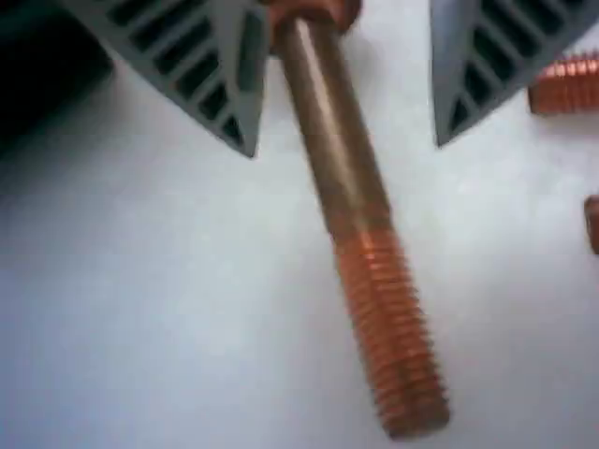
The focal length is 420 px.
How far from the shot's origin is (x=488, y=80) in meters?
0.09
